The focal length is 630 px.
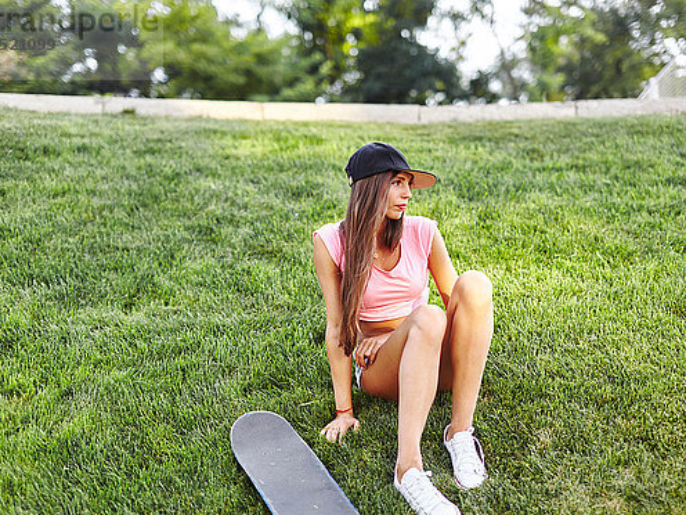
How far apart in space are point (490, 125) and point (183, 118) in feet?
12.4

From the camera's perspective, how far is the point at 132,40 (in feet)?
44.7

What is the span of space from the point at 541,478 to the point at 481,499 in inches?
8.6

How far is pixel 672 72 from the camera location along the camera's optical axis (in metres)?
8.83

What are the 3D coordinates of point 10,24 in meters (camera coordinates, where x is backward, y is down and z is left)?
(-8.27, -3.00, 4.28)

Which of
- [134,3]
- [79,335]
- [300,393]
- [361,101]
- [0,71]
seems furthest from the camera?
[361,101]

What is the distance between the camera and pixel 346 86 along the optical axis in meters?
16.9

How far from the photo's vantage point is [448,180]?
5044 millimetres

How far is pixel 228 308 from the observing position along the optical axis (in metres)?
3.36

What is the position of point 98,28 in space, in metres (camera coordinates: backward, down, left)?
(-11.58, -4.16, 4.43)

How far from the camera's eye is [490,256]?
3.76m

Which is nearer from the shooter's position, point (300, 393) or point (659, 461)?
point (659, 461)

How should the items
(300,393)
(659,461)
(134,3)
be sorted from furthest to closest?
1. (134,3)
2. (300,393)
3. (659,461)

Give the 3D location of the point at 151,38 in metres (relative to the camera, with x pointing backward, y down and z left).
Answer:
(-14.70, -5.07, 4.42)

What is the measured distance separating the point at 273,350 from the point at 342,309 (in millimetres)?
810

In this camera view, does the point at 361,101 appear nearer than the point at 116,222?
No

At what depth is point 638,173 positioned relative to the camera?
476cm

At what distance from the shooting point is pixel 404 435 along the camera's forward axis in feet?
6.59

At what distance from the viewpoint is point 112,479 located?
6.98ft

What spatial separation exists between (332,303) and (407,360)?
0.37 m

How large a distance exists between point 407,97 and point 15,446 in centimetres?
1506

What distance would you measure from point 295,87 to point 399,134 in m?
9.59

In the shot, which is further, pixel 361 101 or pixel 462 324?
pixel 361 101
